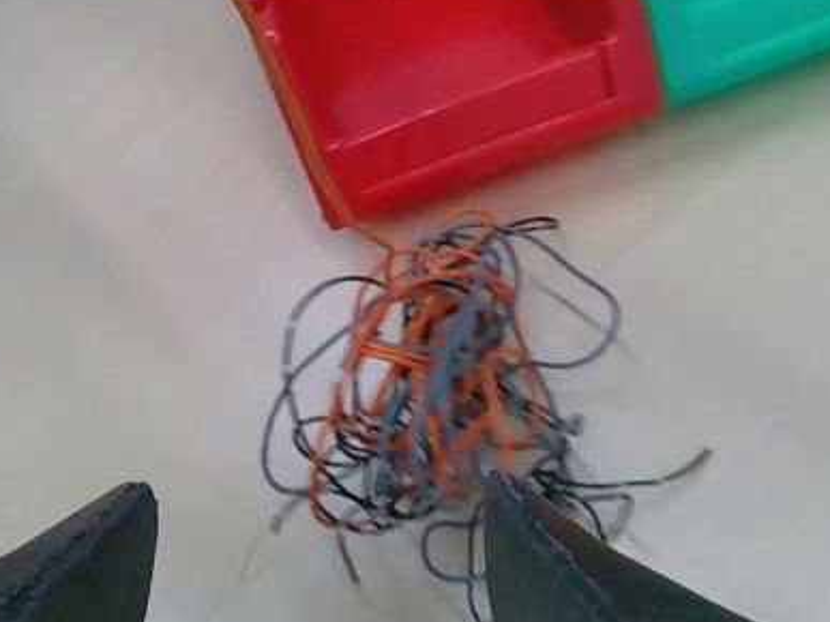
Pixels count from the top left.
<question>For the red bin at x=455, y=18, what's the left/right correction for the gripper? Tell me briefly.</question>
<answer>5 centimetres right or so.</answer>
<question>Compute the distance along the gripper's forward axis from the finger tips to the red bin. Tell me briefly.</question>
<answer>Approximately 27 centimetres.</answer>
